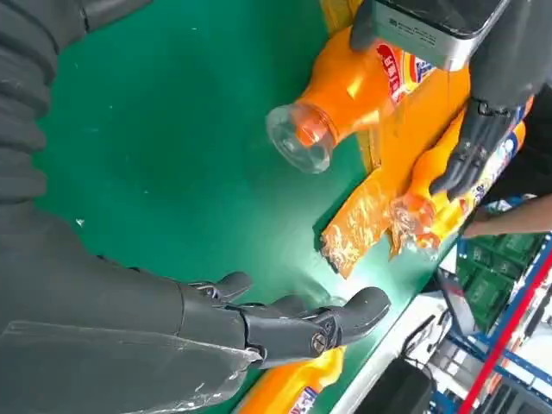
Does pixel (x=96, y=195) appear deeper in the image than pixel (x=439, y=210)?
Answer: no
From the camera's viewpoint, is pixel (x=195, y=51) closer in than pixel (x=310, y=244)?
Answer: yes
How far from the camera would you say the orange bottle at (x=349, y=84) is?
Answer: Depth: 0.29 meters.
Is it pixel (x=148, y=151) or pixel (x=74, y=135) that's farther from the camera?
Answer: My answer is pixel (x=148, y=151).
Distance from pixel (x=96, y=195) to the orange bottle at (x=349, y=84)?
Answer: approx 0.20 meters
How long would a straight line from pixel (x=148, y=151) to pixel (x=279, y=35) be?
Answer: I'd say 0.13 meters.
